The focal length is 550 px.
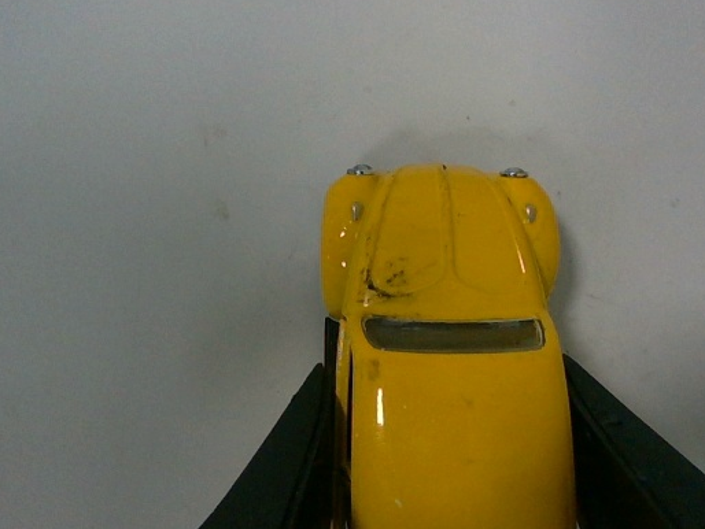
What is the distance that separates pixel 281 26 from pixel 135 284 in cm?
7.3

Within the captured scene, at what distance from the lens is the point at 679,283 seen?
4.84 inches

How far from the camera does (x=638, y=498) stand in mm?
67

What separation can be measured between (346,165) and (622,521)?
0.294 feet

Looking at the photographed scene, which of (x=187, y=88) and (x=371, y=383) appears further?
(x=187, y=88)

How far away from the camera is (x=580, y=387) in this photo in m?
0.082

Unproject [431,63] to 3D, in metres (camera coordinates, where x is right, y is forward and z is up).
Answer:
(0.020, 0.135, 0.050)

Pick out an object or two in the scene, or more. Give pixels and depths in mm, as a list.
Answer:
- toy [449,369]: 84 mm

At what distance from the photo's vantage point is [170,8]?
13.8cm

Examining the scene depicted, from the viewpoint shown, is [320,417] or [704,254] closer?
[320,417]

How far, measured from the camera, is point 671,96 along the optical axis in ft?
0.437

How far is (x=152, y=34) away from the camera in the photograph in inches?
5.36

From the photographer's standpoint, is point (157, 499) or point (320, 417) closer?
point (320, 417)

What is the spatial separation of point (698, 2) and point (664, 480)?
0.132 meters

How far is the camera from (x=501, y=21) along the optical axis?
5.41 inches

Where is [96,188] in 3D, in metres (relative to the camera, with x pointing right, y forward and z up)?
(-0.059, 0.128, 0.018)

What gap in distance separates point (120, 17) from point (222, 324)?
0.272 ft

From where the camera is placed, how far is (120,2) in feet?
0.453
